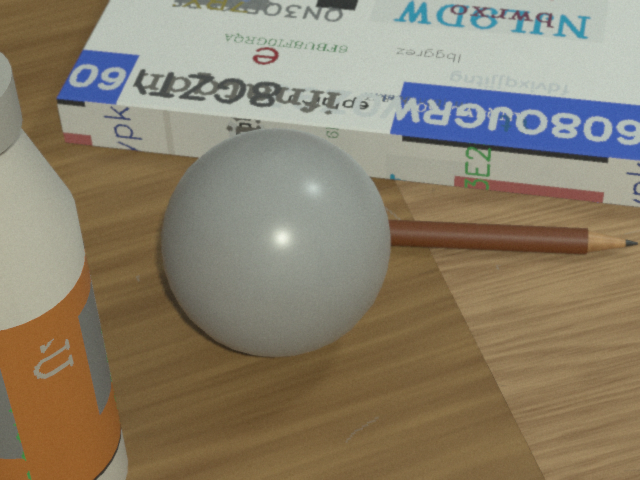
point (x=258, y=336) range from camera - 16.1 inches
depth of point (x=55, y=212) - 13.3 inches
measured distance point (x=586, y=132) to point (x=385, y=81) - 2.8 inches
point (x=630, y=425) behind point (x=79, y=279) (depth) - 2.6 inches
the pen seen at (x=501, y=237) depth (from camera) - 18.3 inches
depth separation the ball seen at (x=275, y=242) to point (x=385, y=81) - 4.2 inches
range to point (x=586, y=132) - 18.8 inches
distance from camera to point (x=91, y=64) - 20.3 inches
